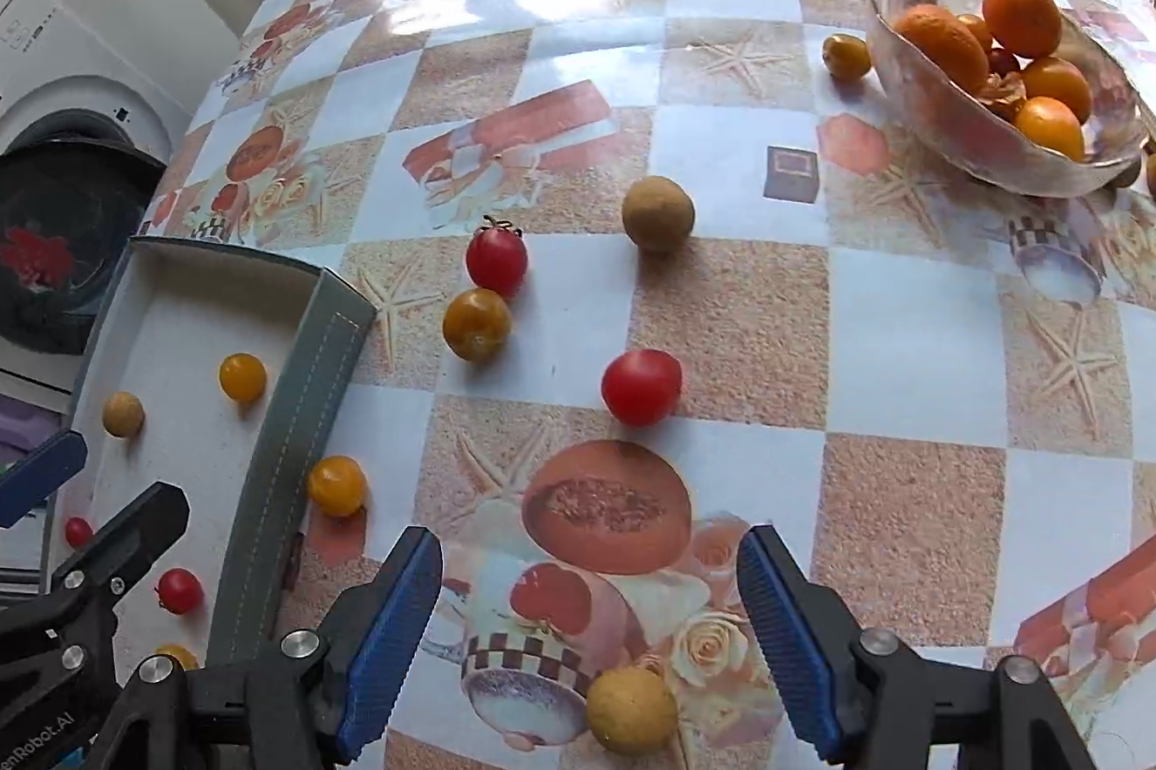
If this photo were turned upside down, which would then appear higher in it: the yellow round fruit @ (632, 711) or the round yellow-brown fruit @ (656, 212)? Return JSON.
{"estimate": "the yellow round fruit"}
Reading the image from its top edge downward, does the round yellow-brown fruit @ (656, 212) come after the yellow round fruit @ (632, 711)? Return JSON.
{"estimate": "no"}
